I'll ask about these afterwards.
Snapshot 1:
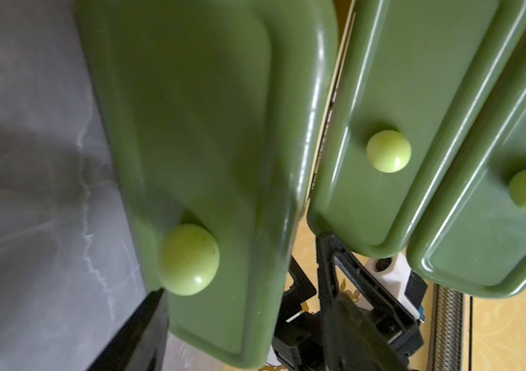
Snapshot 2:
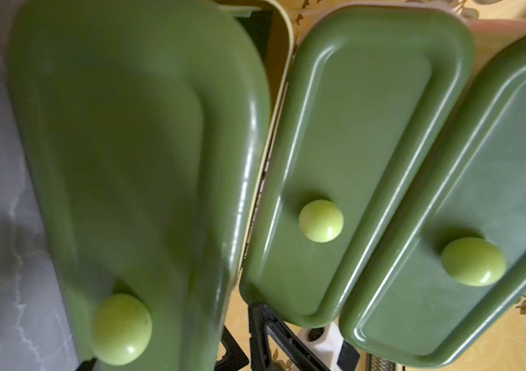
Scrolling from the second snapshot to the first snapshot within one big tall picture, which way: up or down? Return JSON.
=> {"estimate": "down"}
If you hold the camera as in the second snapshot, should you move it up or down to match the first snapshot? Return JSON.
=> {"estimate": "down"}
